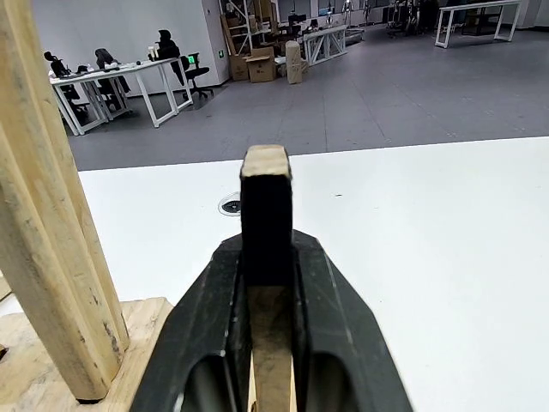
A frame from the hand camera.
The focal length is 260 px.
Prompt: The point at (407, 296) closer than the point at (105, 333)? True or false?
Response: false

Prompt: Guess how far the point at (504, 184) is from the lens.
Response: 0.289 metres

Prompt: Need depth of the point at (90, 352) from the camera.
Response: 0.121 metres

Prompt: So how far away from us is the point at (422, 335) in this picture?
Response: 0.175 metres

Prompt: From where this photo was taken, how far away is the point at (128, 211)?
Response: 0.361 metres

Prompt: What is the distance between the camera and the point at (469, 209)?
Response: 0.266 metres

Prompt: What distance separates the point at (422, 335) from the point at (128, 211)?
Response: 0.364 metres

